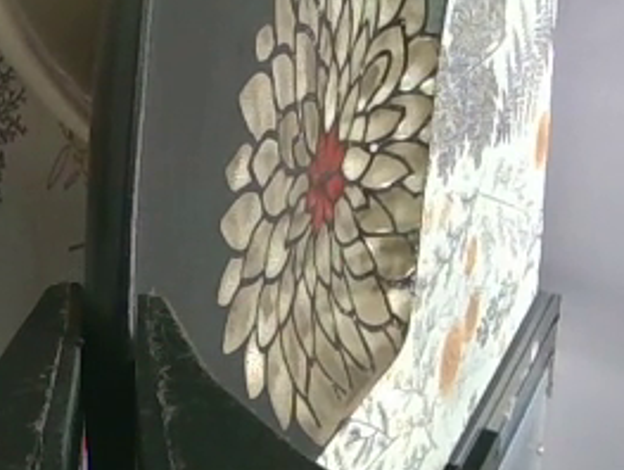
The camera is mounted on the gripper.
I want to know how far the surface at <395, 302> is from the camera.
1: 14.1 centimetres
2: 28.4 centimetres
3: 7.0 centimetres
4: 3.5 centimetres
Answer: 2
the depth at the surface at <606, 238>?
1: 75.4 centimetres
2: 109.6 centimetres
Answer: 1
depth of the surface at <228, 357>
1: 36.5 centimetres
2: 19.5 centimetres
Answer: 2
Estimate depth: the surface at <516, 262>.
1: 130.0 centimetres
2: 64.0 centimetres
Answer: 2
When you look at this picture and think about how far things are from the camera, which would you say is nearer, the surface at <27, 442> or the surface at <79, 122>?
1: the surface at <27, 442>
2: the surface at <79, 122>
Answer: 1
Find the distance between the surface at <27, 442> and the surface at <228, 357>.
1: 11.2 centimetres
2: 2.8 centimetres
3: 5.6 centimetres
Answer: 1
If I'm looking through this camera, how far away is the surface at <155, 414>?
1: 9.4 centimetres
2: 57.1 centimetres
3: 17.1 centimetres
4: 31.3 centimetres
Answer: 1
